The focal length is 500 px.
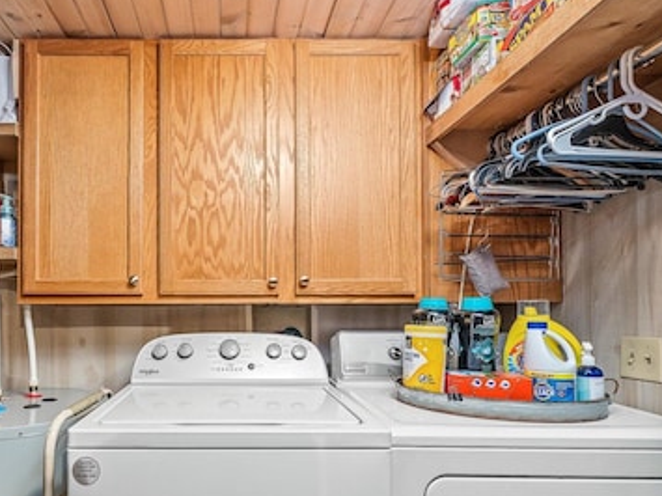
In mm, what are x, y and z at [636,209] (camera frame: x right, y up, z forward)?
(795, 90, 1551)

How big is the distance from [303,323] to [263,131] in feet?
2.51

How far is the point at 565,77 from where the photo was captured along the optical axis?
146cm

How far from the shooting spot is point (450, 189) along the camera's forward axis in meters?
1.74

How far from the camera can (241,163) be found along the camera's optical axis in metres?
1.72

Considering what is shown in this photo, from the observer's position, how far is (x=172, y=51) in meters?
1.72

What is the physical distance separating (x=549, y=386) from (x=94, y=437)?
42.1 inches

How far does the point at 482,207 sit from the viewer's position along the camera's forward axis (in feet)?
5.53

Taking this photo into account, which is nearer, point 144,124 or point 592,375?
point 592,375

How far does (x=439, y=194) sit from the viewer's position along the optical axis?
1830 millimetres

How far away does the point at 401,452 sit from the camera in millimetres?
1077

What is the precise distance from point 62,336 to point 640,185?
1.95 metres

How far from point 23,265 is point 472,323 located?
4.78 feet

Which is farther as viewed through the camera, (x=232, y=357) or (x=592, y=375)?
(x=232, y=357)

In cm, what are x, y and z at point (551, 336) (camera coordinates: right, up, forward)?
(54, -23, 139)

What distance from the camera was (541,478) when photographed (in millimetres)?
1115

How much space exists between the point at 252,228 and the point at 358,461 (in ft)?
2.98

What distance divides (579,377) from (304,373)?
79 cm

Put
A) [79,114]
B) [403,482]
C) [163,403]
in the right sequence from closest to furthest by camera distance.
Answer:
[403,482] < [163,403] < [79,114]

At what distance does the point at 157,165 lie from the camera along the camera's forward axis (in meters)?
1.68

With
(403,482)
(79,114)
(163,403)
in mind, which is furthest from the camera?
(79,114)

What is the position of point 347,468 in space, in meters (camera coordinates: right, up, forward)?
(0.03, -0.46, 1.03)
